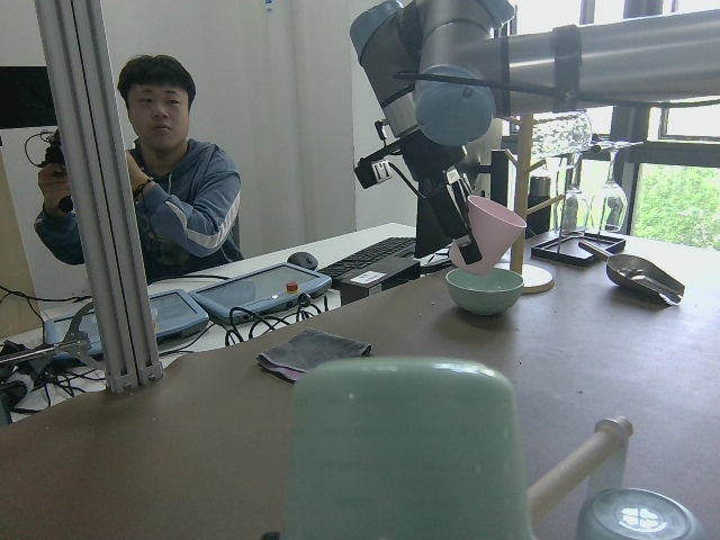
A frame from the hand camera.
[INFO] excess range of the spot at [668, 312] relative to the spot at [118, 486]: 14in
[INFO] distance from camera to the spot at [188, 502]: 20in
[INFO] the spot at [104, 522] depth value: 19in
[INFO] the spot at [110, 107] minus the spot at [698, 91] depth: 5in
[INFO] depth to the spot at [74, 107]: 23in
[INFO] dist the spot at [110, 107] to the spot at [698, 91]: 24in
